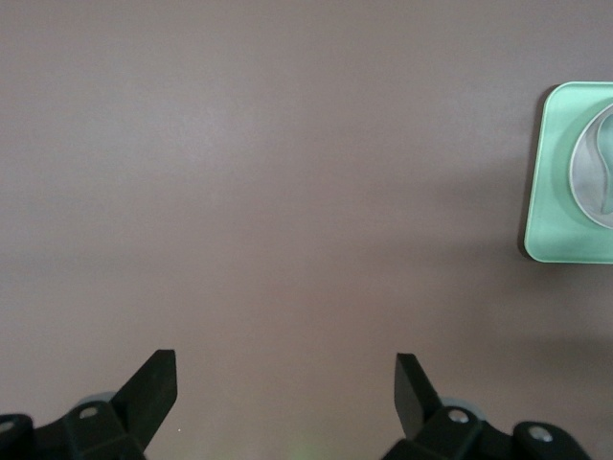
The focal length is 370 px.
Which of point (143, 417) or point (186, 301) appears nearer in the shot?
point (143, 417)

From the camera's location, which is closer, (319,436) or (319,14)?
(319,14)

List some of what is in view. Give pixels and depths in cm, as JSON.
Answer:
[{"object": "plate", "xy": [586, 163], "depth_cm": 53.8}]

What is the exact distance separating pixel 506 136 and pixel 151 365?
576 millimetres

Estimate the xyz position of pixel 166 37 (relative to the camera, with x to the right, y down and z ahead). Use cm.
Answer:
(-20.9, -28.6, 53.7)

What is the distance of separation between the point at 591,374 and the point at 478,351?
19.3 centimetres

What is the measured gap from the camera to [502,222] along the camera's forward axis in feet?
1.88

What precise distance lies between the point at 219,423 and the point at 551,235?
63.5cm

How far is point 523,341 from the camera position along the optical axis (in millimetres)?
608

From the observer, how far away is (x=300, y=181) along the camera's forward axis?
57.1 centimetres

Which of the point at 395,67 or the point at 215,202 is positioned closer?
the point at 395,67

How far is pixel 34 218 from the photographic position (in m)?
0.59

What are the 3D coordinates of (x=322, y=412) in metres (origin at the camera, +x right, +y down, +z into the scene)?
(0.022, 0.311, 0.645)

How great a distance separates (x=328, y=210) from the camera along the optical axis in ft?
1.90

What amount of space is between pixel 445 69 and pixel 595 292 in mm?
426

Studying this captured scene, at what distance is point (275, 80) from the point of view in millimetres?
544

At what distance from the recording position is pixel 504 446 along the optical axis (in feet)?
0.33

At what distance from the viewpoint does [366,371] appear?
0.63 metres
